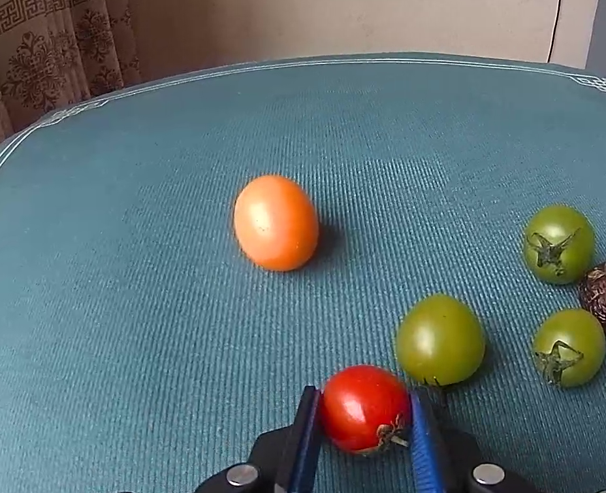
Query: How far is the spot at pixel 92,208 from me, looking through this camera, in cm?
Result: 22.3 cm.
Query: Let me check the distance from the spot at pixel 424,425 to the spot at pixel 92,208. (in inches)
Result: 8.7 in.
